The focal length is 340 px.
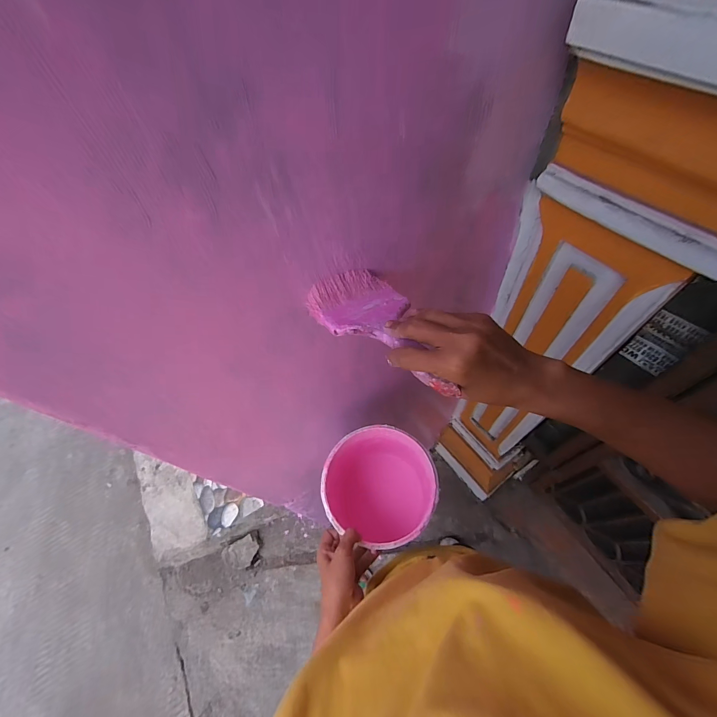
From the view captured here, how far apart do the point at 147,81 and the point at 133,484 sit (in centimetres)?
178.1

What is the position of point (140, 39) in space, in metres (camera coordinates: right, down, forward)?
(-0.111, -0.162, 0.170)

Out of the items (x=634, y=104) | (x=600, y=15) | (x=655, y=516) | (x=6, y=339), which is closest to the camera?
(x=6, y=339)

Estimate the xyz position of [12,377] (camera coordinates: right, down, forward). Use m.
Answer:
(-0.255, 0.014, 0.247)

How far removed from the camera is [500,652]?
20.1 cm

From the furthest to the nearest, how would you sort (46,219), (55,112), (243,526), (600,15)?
(243,526) → (600,15) → (46,219) → (55,112)

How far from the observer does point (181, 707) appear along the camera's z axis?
3.683 ft

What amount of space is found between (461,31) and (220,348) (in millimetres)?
345

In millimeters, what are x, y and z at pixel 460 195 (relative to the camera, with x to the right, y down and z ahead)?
(123, -198, 407)

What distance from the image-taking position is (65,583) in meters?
1.361

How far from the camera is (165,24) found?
172 mm

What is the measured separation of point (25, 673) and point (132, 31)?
201.9cm

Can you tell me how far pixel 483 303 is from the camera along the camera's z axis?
2.229 ft

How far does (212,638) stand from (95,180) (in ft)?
5.213

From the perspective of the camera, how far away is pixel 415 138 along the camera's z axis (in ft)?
1.022

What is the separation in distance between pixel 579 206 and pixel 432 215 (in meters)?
0.179

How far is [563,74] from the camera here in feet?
1.164

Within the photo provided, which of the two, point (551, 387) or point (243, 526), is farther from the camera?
point (243, 526)

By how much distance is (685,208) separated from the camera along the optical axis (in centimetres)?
34.7

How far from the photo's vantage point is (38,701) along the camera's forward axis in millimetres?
1178

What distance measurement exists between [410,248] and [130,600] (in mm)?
1677

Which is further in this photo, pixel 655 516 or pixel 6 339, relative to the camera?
pixel 655 516
